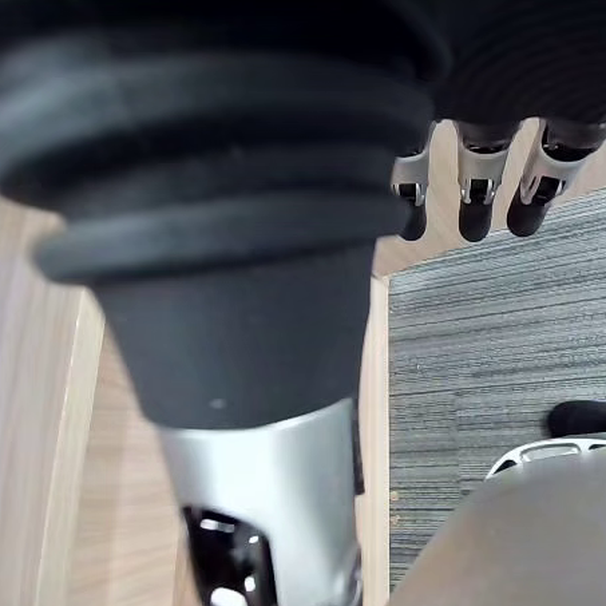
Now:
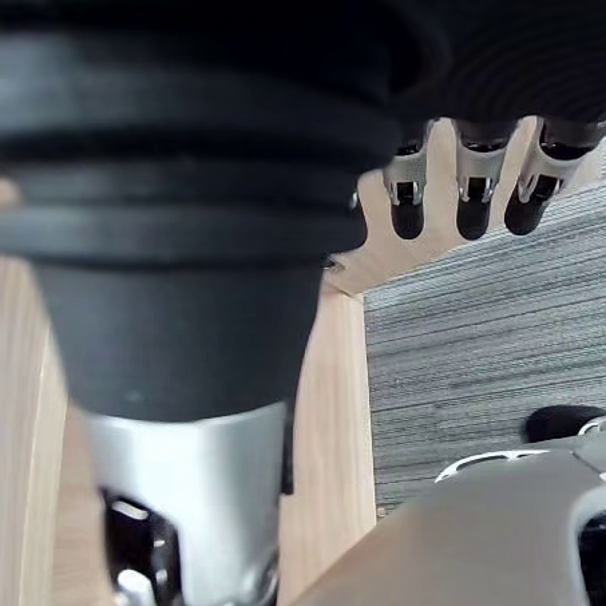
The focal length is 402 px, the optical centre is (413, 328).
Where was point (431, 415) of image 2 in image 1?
[449, 402]
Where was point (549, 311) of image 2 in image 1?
[578, 304]
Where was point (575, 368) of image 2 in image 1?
[602, 364]
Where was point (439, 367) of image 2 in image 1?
[460, 355]
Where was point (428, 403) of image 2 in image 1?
[447, 390]
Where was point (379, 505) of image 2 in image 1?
[392, 488]
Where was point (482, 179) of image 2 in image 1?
on the gripper
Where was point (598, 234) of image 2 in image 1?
out of view
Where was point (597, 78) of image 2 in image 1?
on the gripper
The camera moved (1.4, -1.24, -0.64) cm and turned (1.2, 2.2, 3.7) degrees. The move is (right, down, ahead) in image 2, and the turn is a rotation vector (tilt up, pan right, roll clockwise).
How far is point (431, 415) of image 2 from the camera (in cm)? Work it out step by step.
Same point in image 1: (449, 402)
Lens distortion: small
With the camera's turn undone = (449, 402) rotated by (-1.2, -2.2, -3.7) degrees = (439, 409)
Parallax in x = 439 - 431 = 8 px, too small to triangulate
Depth ≈ 65.8 cm
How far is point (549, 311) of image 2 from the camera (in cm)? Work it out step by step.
Same point in image 1: (578, 304)
Lens distortion: small
With the camera's turn undone = (578, 304) rotated by (-1.2, -2.2, -3.7) degrees = (558, 303)
Parallax in x = 558 - 549 = 9 px, too small to triangulate
Depth ≈ 63.2 cm
